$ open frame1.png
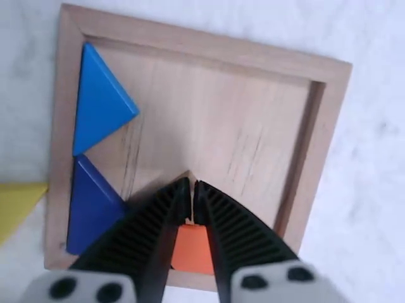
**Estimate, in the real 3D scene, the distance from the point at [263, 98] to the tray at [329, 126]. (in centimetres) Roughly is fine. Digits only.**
3

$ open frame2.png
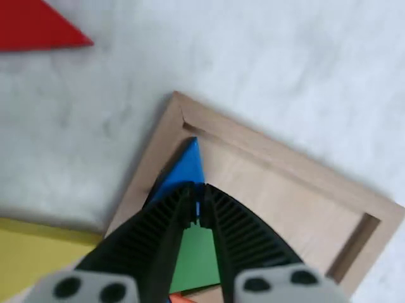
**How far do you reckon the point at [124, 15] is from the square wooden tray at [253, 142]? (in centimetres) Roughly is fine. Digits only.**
7

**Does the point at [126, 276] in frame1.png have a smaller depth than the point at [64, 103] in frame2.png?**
yes

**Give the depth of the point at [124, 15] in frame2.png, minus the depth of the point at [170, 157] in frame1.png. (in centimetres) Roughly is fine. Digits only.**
-2

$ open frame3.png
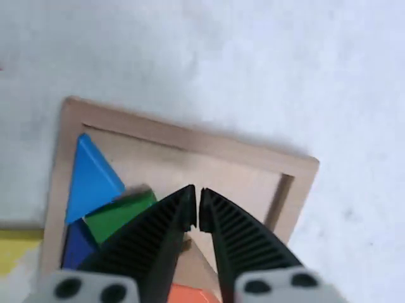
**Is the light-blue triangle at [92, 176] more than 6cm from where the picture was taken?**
yes

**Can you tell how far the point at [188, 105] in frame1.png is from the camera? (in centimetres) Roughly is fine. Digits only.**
13

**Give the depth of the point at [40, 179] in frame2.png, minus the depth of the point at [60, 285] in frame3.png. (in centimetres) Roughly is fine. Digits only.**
5

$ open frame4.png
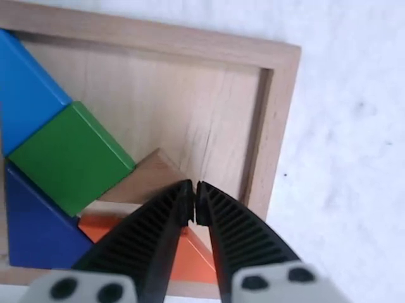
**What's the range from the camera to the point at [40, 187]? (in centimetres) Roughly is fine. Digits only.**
12

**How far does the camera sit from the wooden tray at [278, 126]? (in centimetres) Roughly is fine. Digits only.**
12

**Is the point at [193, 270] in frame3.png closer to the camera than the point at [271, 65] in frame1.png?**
no

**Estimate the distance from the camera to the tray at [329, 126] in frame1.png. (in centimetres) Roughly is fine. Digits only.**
13

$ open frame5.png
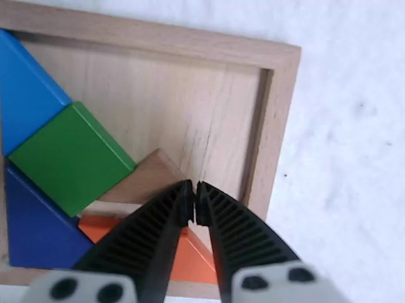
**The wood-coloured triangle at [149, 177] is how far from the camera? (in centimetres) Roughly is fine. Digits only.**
12

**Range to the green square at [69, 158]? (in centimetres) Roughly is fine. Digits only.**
11

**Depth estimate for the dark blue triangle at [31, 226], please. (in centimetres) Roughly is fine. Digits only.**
12

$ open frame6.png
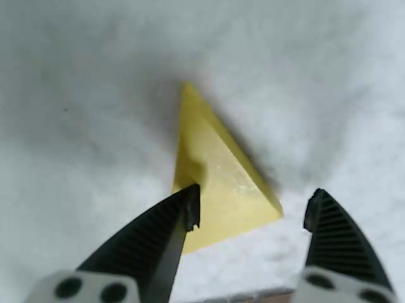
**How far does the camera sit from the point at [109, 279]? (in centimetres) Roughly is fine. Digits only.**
7

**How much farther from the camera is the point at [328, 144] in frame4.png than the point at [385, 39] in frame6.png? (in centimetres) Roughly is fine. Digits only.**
4

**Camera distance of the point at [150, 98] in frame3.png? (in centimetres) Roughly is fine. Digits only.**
13

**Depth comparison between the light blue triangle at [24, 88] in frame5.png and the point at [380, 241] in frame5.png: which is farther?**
point at [380, 241] in frame5.png

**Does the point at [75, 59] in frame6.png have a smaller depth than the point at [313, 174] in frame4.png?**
yes

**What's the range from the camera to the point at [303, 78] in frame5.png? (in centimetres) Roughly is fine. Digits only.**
12

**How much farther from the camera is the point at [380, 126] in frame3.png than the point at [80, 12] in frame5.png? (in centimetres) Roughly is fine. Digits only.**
4

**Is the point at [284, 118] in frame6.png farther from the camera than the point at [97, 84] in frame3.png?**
no

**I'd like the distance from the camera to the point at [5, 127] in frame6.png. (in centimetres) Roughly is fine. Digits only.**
12

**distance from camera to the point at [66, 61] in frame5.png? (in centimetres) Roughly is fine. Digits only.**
11

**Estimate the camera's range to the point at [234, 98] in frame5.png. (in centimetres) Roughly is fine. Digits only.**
12

